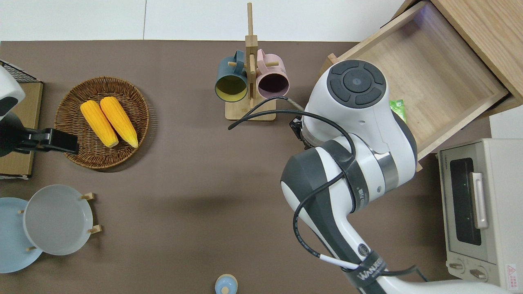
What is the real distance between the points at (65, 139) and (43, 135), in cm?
3.3
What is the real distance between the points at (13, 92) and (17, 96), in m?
0.008
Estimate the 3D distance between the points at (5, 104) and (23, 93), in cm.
2.4
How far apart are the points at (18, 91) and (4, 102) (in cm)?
2.0
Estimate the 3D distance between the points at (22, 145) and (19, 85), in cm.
12.3
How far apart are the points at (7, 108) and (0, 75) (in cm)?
4.0
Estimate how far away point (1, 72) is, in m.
0.354
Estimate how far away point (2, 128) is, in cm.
38.2
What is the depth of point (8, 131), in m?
0.391
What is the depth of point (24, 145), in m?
0.440
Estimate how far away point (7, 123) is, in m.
0.390
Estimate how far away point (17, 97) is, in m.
0.358
